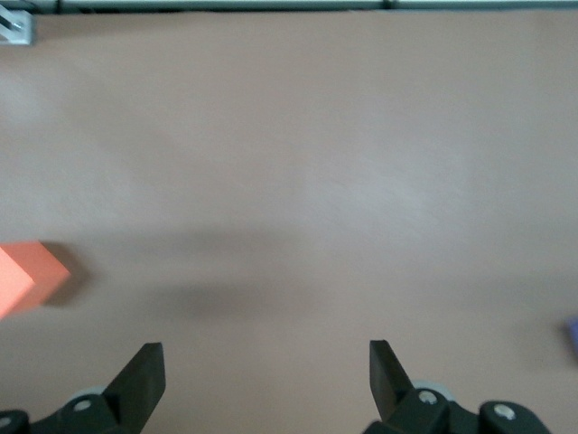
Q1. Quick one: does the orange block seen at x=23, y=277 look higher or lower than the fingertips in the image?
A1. Higher

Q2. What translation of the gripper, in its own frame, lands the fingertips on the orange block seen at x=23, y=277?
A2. Left: 287 mm, down: 31 mm, forward: 223 mm

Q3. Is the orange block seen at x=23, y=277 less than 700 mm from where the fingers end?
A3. Yep

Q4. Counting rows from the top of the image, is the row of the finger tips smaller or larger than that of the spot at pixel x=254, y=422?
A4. Smaller

